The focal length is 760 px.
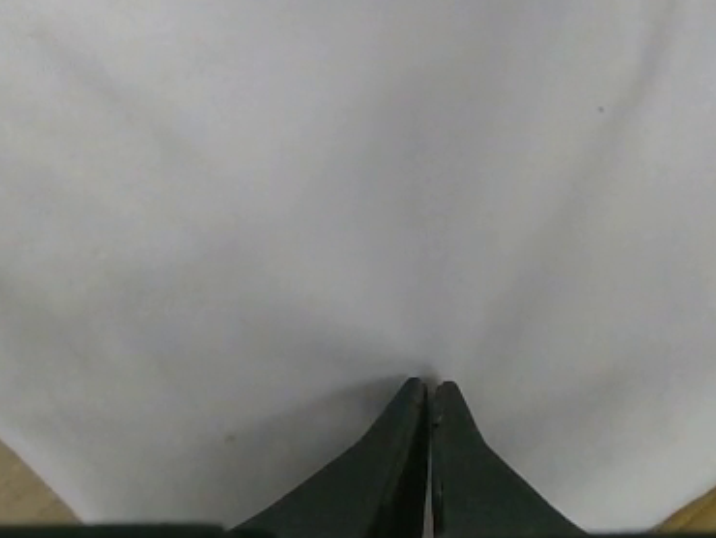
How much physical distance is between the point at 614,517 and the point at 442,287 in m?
0.073

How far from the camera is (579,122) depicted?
0.464ft

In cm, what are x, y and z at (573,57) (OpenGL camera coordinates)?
(4.0, 3.9, -13.8)

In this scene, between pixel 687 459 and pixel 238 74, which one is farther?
pixel 687 459

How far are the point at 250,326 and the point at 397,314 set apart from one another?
2.7 cm

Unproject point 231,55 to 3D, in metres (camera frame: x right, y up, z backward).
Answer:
(-0.020, 0.034, -0.127)

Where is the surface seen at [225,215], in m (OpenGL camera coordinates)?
(-0.022, 0.009, -0.133)

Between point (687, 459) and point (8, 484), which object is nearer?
point (8, 484)

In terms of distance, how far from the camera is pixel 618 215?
0.147 meters

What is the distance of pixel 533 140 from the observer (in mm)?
141

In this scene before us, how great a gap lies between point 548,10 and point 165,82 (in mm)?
67

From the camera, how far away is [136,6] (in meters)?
0.123

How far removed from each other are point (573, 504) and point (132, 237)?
0.108 m

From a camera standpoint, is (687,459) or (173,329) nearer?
(173,329)

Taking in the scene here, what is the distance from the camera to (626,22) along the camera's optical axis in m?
0.138

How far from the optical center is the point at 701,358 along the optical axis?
16.0 cm

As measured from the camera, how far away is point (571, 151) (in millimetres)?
142

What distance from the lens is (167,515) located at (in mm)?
147

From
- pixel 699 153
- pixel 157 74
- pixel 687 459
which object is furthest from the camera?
pixel 687 459

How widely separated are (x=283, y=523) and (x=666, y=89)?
111 millimetres

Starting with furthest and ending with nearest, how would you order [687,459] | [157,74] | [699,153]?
1. [687,459]
2. [699,153]
3. [157,74]

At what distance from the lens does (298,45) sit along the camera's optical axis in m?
0.129
